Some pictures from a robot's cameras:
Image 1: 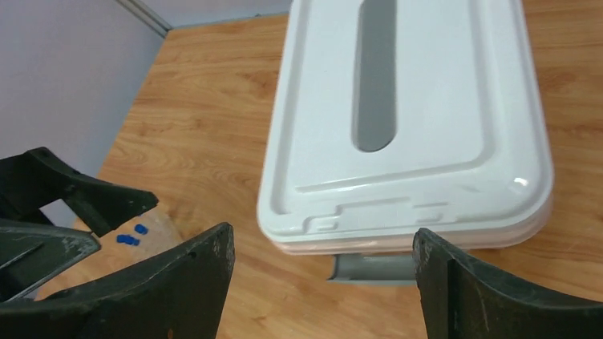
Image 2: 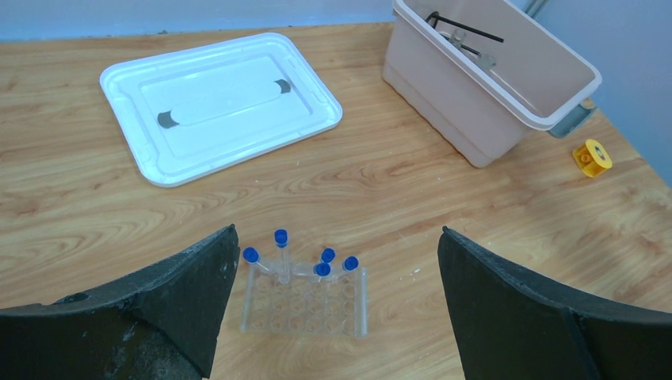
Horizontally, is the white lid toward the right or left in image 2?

left

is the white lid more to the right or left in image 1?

right

